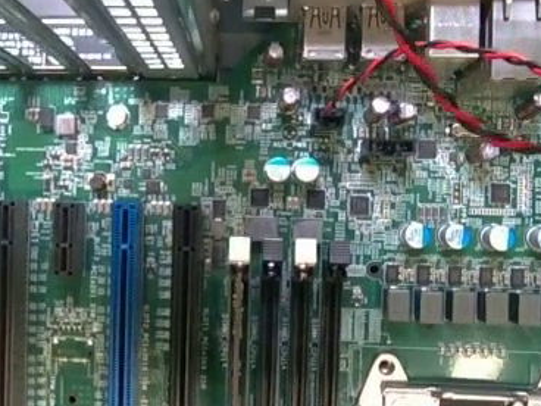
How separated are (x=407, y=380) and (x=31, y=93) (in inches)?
6.45

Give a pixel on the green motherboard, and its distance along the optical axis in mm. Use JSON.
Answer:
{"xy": [181, 103], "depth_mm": 200}

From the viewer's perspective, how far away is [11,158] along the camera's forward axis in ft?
0.646

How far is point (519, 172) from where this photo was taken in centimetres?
20.3

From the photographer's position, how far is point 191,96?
0.655ft

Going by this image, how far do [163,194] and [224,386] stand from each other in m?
0.069

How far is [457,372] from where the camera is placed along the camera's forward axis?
20.0cm

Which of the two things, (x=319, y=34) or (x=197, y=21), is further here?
(x=319, y=34)

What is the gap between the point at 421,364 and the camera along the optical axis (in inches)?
7.88

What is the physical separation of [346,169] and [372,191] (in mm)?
12

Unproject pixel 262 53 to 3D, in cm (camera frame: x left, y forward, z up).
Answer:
(0.3, 20.0, 5.1)

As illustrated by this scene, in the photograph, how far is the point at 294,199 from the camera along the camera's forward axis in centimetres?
19.9

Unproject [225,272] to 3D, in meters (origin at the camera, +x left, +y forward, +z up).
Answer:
(0.016, 0.199, -0.024)

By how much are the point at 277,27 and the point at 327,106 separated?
1.54 inches

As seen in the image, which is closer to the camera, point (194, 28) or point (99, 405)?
point (194, 28)

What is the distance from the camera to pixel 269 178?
0.629 ft

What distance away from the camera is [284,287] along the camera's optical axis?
0.651 ft
